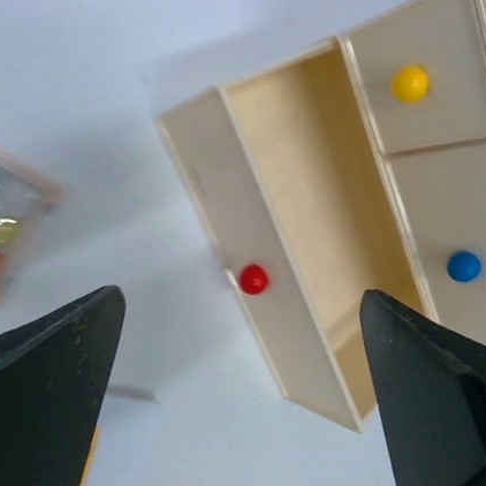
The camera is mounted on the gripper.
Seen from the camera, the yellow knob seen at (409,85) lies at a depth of 240 millimeters.
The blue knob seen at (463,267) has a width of 19 millimeters.
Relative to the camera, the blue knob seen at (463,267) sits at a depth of 271 millimeters.
